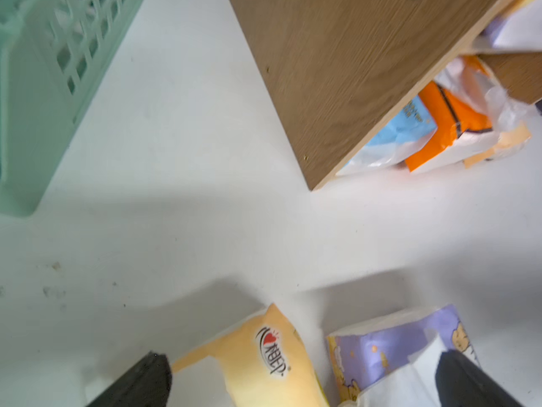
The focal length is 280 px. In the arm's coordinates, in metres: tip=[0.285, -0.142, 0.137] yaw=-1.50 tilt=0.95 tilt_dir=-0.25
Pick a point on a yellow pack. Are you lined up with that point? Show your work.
Yellow pack: at (281, 392)
Going straight down, the gripper lands at: (249, 353)
Offset right in the picture ≈ 0.020 m
Offset up in the picture ≈ -0.019 m
Picture right, in the arm's axes = (cos(yaw), sin(yaw)) = (cos(-1.50), sin(-1.50)) = (0.071, -0.997)
Picture up, in the arm's axes = (-sin(yaw), cos(yaw)) = (0.997, 0.071)
Move = offset right × picture right + offset up × picture up = 0.020 × (0.071, -0.997) + (-0.019) × (0.997, 0.071) = (-0.018, -0.021) m
New position = tip + move = (0.285, -0.142) + (-0.018, -0.021) = (0.267, -0.163) m
Distance to move = √((-0.018)² + (-0.021)²) = 0.028 m
Lined up (within 0.02 m)? 0.028 ≥ 0.02, so no
